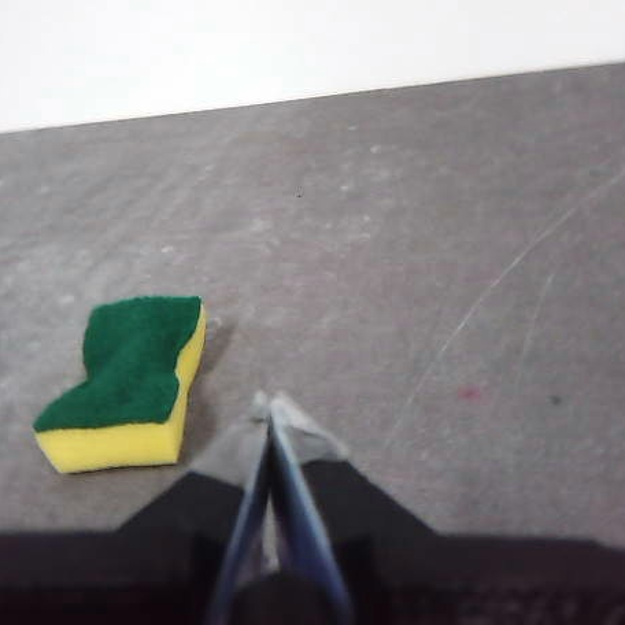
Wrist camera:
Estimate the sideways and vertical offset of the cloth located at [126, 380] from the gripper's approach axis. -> left: 7 cm; down: 8 cm
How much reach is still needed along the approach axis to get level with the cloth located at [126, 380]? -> 15 cm
